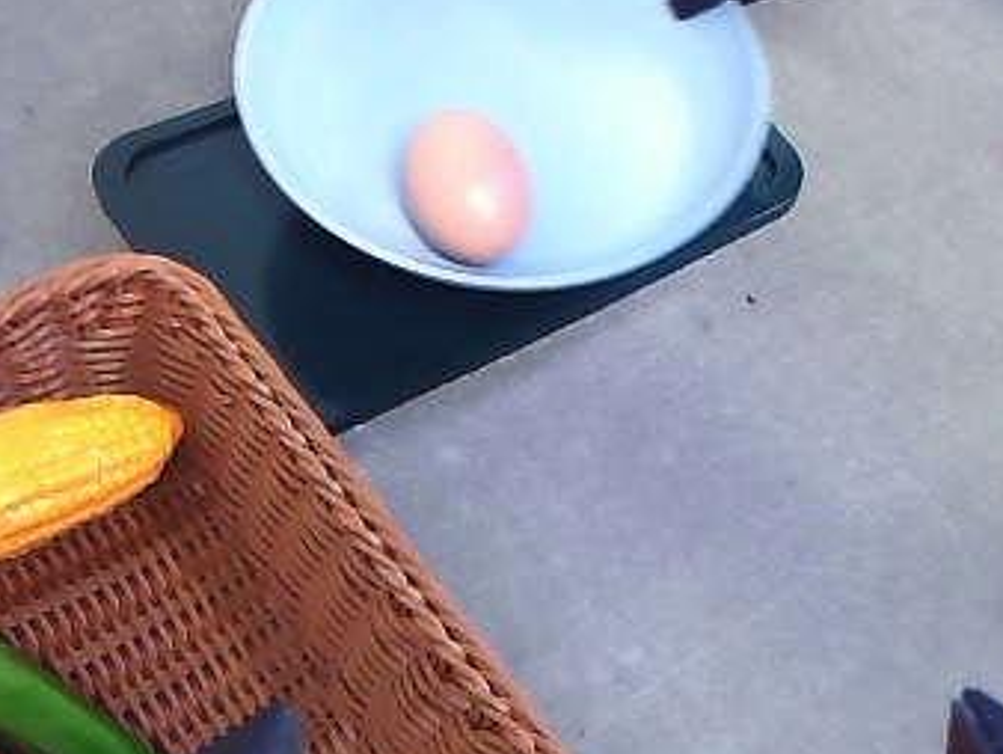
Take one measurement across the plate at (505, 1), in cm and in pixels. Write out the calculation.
Physical size ≈ 22.0 cm
Opposite edges: (235, 87), (767, 87)
Size in pixels = 767 − 235 = 532 px
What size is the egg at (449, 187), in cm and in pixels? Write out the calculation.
Physical size ≈ 5.0 cm
Opposite edges: (405, 187), (529, 187)
Size in pixels = 529 − 405 = 124 px
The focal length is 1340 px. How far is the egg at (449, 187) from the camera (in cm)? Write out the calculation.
Depth = focal length × physical size / size in pixels = 1340 × 5.0 / 124 = 54.0 cm
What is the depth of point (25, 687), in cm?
39.8
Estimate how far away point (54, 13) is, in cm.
60.3
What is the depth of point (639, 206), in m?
0.58
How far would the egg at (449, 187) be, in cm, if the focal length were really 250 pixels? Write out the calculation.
Depth = focal length × physical size / size in pixels = 250 × 5.0 / 124 = 10.1 cm
